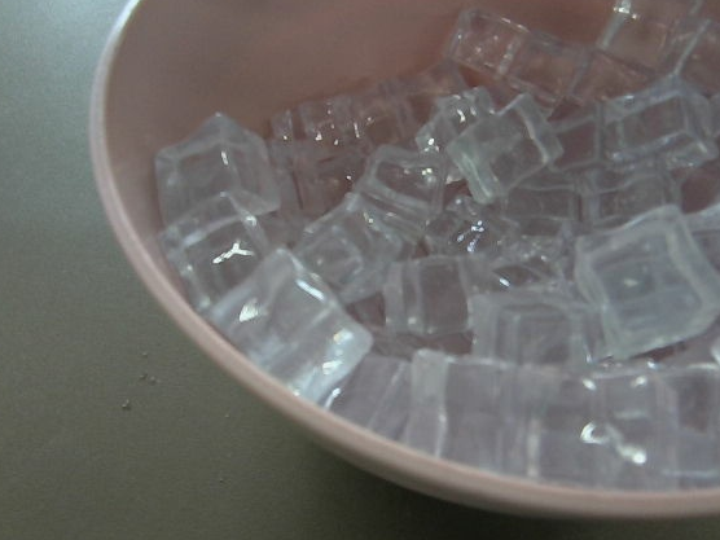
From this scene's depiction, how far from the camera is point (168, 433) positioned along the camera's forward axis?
7.58 inches

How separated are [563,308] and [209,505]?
4.64 inches

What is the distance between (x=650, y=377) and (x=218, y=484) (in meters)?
0.127

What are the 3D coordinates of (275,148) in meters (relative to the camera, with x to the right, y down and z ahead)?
(-0.029, -0.041, 0.204)

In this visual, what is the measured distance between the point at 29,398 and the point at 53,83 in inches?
6.21

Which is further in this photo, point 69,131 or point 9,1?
point 9,1

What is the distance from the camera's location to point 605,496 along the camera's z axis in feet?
0.320

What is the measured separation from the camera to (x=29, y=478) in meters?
0.184

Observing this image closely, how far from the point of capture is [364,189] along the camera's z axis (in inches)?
7.96

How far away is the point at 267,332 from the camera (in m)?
0.135

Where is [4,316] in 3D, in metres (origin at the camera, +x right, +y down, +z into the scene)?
(-0.127, 0.017, 0.215)

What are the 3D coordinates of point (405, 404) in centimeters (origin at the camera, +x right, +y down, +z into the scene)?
(1.0, 2.8, 12.6)

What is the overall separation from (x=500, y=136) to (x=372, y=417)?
0.128 meters

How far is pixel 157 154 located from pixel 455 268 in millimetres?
94

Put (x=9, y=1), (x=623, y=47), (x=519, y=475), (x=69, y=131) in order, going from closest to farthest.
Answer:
(x=519, y=475), (x=623, y=47), (x=69, y=131), (x=9, y=1)

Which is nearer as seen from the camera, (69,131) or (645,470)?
(645,470)

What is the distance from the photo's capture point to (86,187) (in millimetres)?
247

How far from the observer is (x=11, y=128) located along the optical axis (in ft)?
0.869

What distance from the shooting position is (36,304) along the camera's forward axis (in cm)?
21.7

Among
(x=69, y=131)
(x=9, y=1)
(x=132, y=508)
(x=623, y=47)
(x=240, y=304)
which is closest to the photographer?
(x=240, y=304)

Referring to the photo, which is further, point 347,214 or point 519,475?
point 347,214

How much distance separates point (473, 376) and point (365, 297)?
2.48 inches

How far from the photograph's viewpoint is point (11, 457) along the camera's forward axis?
188mm
